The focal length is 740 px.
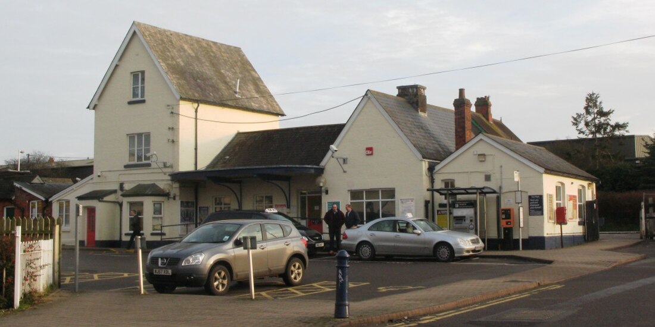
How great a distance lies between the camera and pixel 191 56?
3875 cm

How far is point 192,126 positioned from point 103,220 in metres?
6.53

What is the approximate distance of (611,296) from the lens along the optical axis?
1341cm

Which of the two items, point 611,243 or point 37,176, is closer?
point 611,243

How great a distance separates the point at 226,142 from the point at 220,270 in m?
22.4

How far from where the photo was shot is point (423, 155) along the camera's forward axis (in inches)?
1152

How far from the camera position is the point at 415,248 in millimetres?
23812

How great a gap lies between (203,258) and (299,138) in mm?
19854

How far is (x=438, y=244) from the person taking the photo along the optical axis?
23.4 m

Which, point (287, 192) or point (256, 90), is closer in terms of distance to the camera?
point (287, 192)

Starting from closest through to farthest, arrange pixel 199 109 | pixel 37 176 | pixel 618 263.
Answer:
pixel 618 263 < pixel 199 109 < pixel 37 176

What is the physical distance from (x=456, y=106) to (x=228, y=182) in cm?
1088

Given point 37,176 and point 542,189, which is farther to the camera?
point 37,176

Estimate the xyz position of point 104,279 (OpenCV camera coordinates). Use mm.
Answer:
(-5992, 3112, 19938)

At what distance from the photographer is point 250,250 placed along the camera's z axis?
15.1m

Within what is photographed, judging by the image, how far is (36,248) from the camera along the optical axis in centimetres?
1487

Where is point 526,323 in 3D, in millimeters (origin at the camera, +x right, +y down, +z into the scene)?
(2892, 2337, 10805)

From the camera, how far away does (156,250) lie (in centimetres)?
1622

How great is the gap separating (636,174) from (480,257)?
1435 inches

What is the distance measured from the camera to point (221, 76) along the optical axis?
39375mm

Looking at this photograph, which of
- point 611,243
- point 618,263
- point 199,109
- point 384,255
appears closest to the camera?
point 618,263

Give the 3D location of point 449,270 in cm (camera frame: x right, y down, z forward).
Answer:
(334, 293, 2034)

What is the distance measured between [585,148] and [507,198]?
41748 millimetres
